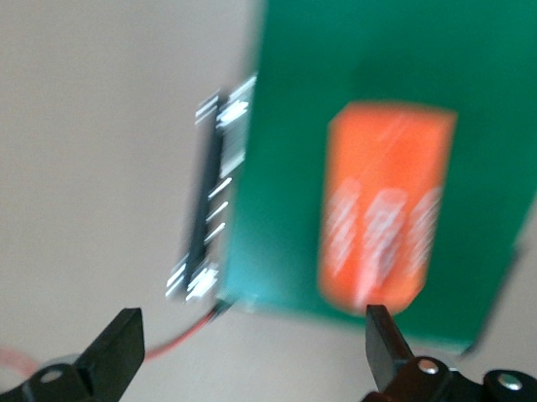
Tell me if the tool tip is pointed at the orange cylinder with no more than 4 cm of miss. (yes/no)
No.

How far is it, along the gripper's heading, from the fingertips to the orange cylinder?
1.0 cm.

